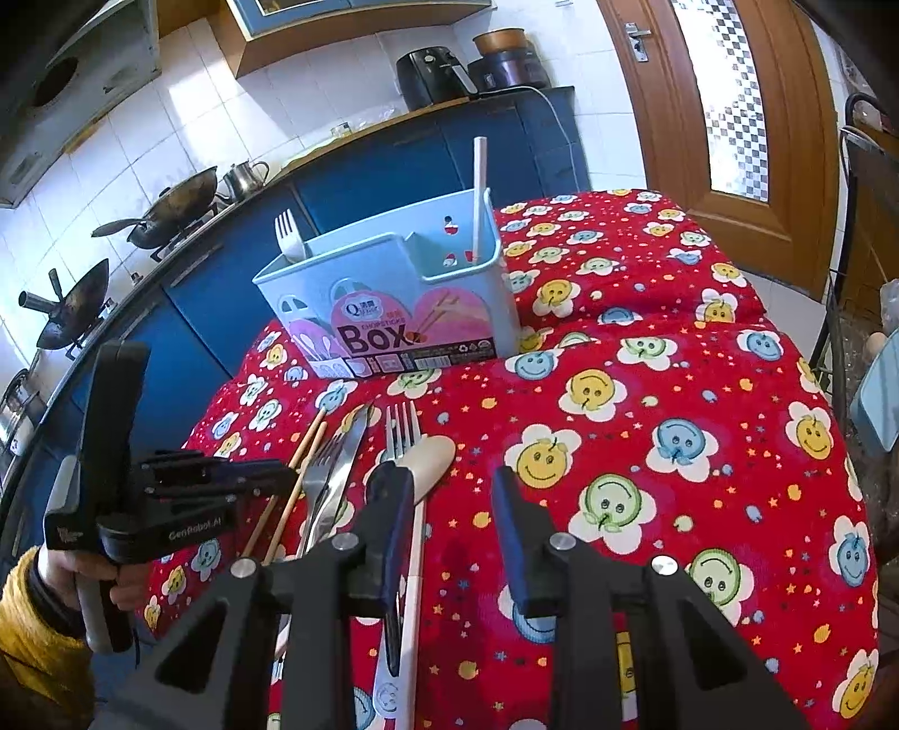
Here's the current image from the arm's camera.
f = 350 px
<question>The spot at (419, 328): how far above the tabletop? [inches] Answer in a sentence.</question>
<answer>It's 1.3 inches up.</answer>
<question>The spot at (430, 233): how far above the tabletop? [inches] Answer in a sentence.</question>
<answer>Its height is 3.0 inches.</answer>
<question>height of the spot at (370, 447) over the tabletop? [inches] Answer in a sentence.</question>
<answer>It's 0.0 inches up.</answer>
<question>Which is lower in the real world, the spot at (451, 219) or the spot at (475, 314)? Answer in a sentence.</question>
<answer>The spot at (475, 314) is lower.</answer>
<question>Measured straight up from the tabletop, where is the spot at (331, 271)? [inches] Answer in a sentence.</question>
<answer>It's 3.7 inches up.</answer>
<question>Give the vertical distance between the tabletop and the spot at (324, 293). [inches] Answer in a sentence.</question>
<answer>It's 3.2 inches up.</answer>
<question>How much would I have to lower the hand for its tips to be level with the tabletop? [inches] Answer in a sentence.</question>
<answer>I'd estimate 1.6 inches.</answer>
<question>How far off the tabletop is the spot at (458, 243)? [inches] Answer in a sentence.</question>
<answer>It's 2.5 inches up.</answer>
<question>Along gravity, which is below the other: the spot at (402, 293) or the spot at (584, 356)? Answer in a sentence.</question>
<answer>It's the spot at (584, 356).</answer>
